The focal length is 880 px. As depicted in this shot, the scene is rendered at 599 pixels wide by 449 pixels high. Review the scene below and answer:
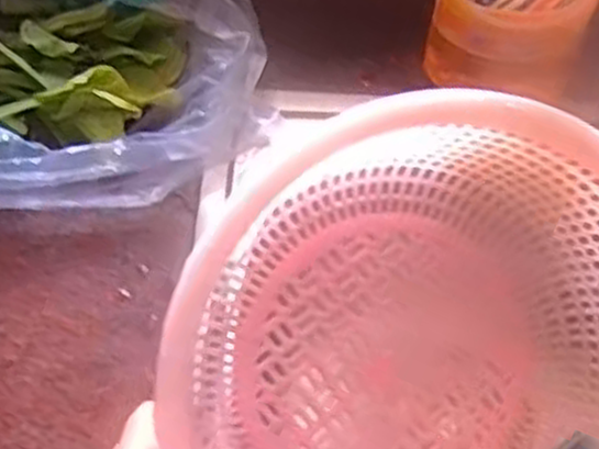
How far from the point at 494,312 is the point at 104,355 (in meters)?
0.260

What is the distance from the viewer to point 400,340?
57.6cm

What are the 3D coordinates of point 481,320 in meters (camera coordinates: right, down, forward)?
(0.119, 0.064, 0.582)

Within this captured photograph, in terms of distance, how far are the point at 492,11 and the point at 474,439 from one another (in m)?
0.276

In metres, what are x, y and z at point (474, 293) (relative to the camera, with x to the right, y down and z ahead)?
(0.114, 0.046, 0.581)

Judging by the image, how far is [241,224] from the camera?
1.422ft

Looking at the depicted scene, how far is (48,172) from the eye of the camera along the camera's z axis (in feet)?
1.946

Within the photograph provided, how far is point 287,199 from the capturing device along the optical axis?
542mm

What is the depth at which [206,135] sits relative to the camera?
60.8cm

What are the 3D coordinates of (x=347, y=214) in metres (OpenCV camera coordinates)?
(0.030, -0.006, 0.559)

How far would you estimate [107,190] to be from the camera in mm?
607

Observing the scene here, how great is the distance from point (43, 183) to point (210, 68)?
0.461 feet

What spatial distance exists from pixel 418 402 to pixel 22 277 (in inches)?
11.14

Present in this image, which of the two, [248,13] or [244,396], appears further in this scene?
[248,13]

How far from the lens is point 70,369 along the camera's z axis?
572 mm

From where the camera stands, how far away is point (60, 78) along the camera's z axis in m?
0.622

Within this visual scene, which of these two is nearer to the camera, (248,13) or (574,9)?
(574,9)

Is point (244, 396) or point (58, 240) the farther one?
point (58, 240)

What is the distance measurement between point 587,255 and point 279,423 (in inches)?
8.71

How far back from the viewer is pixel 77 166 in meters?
0.596

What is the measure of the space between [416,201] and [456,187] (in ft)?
0.089
